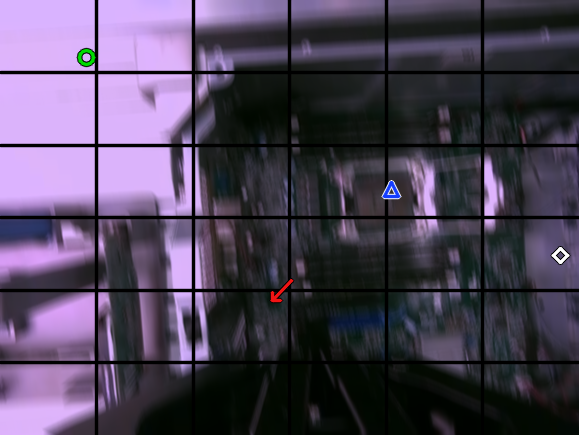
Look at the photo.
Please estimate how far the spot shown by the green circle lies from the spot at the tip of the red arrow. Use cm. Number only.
31.7
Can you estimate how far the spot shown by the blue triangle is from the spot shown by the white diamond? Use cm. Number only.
20.0
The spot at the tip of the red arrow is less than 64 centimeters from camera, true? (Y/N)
Y
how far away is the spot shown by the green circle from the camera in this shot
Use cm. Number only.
36.7
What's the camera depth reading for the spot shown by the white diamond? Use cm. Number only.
37.4
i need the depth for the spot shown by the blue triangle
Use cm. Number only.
35.3
